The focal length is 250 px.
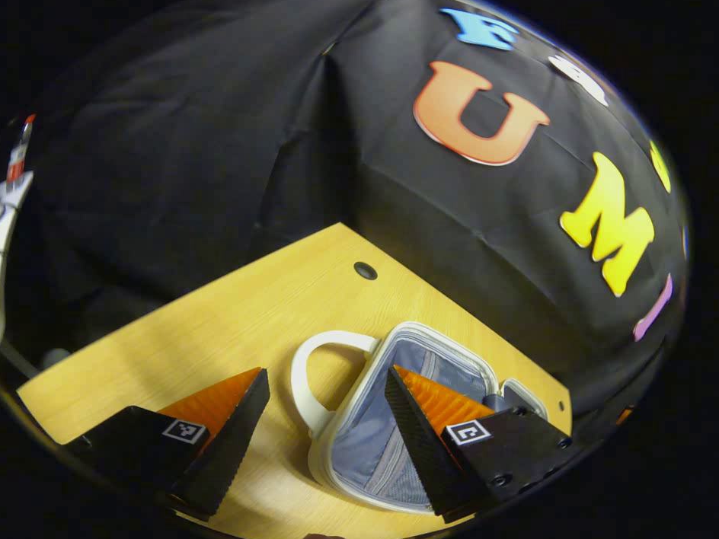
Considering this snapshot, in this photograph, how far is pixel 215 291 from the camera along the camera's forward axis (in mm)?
237

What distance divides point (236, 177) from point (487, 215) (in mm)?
556

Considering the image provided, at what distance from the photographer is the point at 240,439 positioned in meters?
0.070

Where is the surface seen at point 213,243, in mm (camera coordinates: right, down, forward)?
(-360, -74, 520)

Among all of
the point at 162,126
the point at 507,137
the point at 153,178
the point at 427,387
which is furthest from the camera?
the point at 507,137

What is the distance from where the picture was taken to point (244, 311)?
240 millimetres

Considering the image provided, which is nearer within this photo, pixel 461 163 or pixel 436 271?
pixel 461 163

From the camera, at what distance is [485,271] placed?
1.658ft

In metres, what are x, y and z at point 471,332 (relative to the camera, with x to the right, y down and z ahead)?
(0.246, 0.152, 0.472)

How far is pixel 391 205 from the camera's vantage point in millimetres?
519

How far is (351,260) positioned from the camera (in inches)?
17.82

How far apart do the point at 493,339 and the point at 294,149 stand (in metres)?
0.705

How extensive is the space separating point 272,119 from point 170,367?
53.4 cm

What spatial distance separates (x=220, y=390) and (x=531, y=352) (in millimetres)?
749

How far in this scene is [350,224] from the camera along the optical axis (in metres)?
0.576

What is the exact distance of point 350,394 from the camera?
0.560 feet

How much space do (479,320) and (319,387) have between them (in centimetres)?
49.1

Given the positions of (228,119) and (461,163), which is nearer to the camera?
(228,119)

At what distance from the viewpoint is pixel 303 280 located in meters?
0.339

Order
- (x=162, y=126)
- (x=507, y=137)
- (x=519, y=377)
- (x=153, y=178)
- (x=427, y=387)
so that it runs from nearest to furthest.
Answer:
(x=427, y=387), (x=162, y=126), (x=153, y=178), (x=507, y=137), (x=519, y=377)

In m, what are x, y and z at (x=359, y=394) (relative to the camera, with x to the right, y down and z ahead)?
(0.002, 0.112, 0.168)

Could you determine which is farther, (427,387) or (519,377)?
(519,377)

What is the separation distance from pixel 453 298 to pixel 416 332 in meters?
0.338
